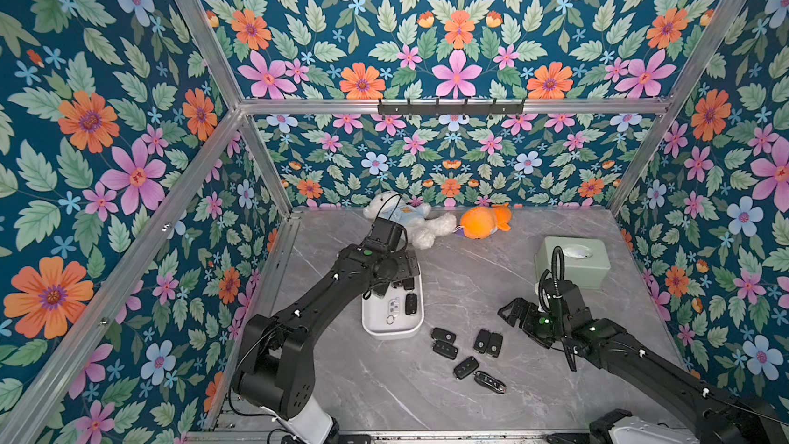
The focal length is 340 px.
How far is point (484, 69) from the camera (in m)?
0.886
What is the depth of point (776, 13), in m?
0.680
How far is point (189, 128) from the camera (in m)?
0.793
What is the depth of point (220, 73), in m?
0.864
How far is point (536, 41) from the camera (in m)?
0.833
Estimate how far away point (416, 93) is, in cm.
93.6
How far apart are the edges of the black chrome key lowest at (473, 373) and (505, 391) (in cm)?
8.6
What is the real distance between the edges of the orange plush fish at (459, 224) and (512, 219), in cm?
18.5
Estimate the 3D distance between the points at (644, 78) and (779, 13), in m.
0.261
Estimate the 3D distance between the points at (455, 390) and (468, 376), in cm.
4.5
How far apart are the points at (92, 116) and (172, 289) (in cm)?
36.1
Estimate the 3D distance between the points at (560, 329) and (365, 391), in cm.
49.1
